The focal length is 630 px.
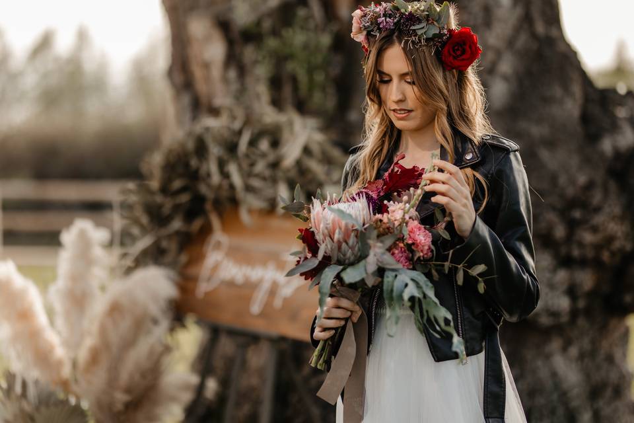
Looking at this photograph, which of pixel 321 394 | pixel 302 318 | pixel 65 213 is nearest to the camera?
pixel 321 394

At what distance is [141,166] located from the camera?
3.64 m

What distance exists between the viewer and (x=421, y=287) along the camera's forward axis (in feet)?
4.62

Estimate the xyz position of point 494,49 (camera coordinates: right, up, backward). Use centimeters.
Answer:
(88, 81, -315)

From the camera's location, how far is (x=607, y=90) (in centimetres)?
328

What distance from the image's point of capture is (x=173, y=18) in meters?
4.23

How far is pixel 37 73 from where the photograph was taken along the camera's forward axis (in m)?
14.9

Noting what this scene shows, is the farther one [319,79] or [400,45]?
[319,79]

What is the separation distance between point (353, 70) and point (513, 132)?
1080 mm

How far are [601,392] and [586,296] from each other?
1.84 feet

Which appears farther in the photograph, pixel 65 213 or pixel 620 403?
pixel 65 213

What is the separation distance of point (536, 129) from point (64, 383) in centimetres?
247

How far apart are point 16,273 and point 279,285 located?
1.17m

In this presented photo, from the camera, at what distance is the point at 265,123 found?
11.2 feet

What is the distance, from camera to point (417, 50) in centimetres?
158

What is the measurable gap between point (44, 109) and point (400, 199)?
611 inches

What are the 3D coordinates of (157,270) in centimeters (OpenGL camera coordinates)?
(-73, -27, -289)

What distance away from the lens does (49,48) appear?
47.2 feet

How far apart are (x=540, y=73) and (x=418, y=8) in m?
1.81

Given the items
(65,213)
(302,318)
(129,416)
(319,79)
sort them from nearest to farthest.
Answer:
(129,416), (302,318), (319,79), (65,213)

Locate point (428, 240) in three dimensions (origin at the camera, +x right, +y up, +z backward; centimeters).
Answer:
(25, -6, -143)

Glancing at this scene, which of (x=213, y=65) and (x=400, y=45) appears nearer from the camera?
(x=400, y=45)

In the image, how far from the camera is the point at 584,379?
326 centimetres
